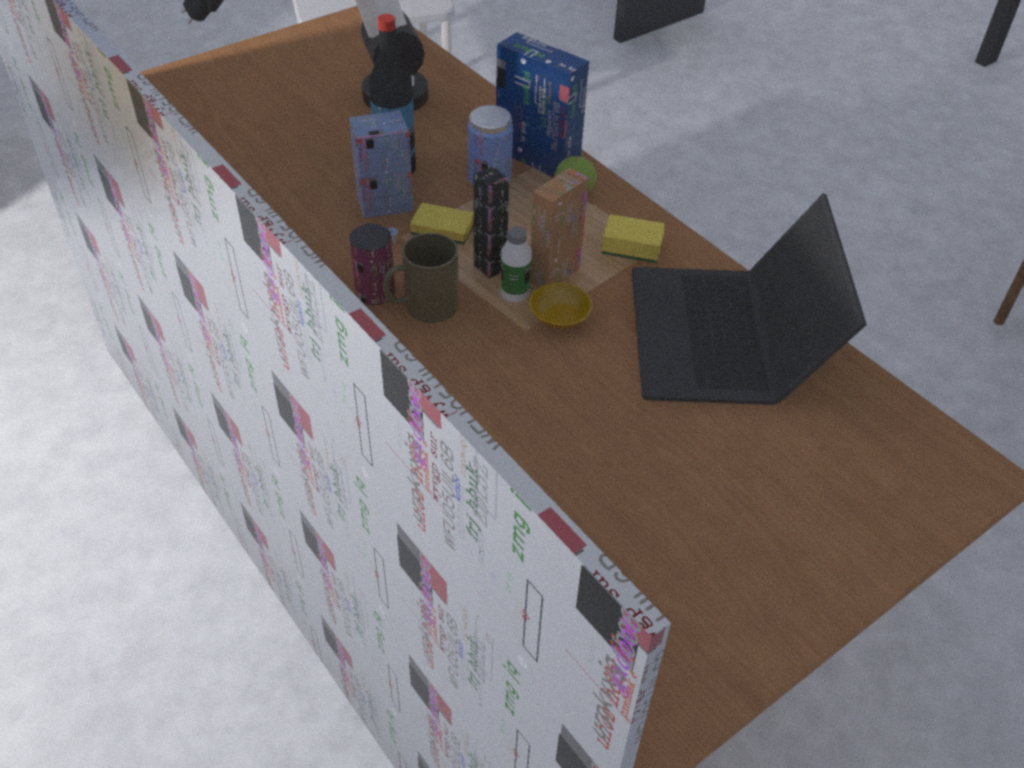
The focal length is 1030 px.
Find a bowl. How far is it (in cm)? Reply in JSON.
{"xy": [560, 305], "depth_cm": 169.8}
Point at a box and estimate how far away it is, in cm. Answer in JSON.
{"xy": [558, 227], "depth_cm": 164.3}
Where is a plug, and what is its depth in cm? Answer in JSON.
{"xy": [195, 10], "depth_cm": 185.7}
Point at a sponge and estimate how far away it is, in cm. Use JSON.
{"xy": [443, 222], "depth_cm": 180.7}
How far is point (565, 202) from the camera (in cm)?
162.0
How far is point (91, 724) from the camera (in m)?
1.905
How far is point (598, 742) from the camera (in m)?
0.977
